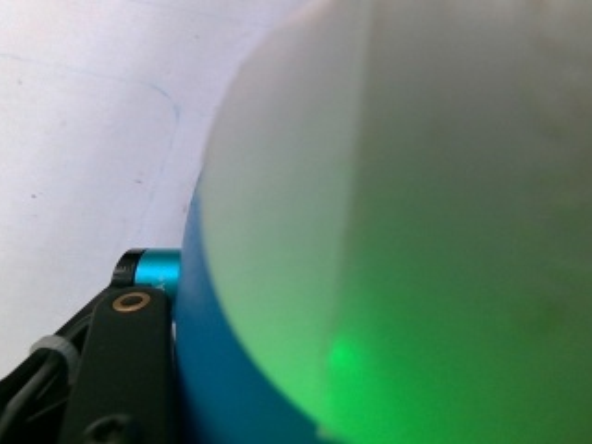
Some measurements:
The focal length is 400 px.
Looking through the camera, the spot at 58,191 is about 28 cm away.
The actual distance between the spot at 58,191 and the spot at 63,302 is close to 8 cm.
Of the spot at 91,291 and the spot at 76,67, the camera is closer to the spot at 91,291.
The photo places the spot at 63,302 at a depth of 26 cm.
The Euclidean distance from the spot at 12,60 to the spot at 32,254 measures 16 cm.
From where the picture was taken, the spot at 12,60 is about 31 cm away.
From the lens, the spot at 32,254 is about 27 cm away.
The estimated depth of the spot at 10,332 from the camera is 26 cm.
